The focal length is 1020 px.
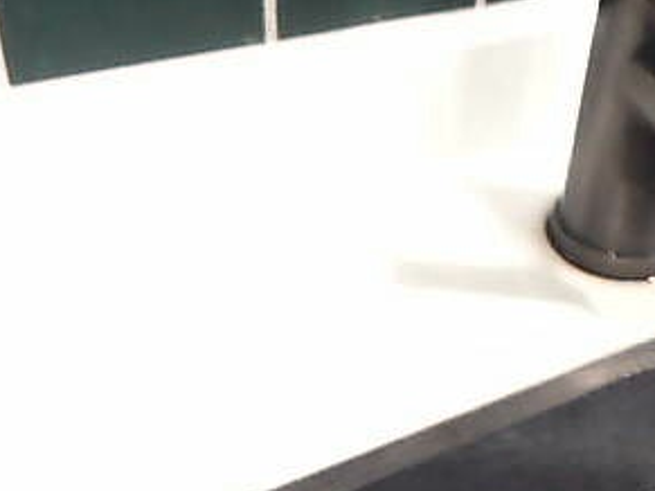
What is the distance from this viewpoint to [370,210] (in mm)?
344

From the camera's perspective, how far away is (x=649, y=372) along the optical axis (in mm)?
276

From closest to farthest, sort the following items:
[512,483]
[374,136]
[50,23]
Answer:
[512,483] → [50,23] → [374,136]

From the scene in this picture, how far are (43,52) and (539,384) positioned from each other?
0.163 metres

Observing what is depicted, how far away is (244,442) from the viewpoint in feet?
0.877

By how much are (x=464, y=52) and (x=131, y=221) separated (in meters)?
0.119

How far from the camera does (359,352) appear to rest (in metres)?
0.293

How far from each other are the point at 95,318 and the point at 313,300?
2.39 inches

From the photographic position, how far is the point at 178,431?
271 mm

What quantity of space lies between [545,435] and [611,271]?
77mm

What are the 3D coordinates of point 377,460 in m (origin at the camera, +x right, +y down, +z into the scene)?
(0.013, 0.054, 0.259)

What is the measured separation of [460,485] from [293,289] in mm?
90

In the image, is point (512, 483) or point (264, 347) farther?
point (264, 347)

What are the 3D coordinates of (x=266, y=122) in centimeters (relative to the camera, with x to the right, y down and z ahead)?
(-1.8, -3.8, 32.1)

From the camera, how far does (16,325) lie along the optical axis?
30.0 centimetres

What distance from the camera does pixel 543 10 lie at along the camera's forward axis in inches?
13.75

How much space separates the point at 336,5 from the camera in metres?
0.322

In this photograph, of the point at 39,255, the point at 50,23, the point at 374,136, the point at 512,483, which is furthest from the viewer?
the point at 374,136

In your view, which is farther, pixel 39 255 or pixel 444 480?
pixel 39 255

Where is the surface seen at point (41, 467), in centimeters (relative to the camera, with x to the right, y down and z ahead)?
(-6.7, 5.3, 26.3)

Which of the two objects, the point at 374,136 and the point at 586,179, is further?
the point at 374,136

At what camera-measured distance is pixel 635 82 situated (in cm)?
27.7

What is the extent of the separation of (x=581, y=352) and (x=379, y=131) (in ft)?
0.336
